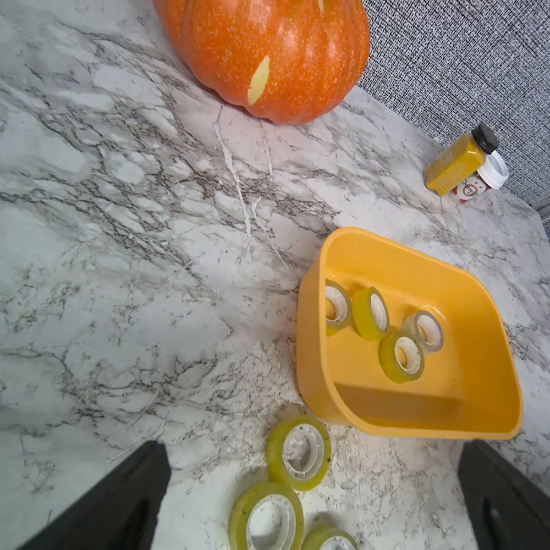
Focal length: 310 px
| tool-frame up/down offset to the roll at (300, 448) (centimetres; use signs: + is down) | 12.8 |
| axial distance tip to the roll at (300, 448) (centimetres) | 9.5 |
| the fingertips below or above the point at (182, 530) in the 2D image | above |
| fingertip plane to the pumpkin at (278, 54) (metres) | 0.261 |
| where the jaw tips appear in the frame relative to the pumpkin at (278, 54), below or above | below |
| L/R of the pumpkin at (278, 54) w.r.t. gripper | left |
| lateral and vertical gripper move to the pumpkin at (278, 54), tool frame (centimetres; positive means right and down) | (-2.5, -13.1) |
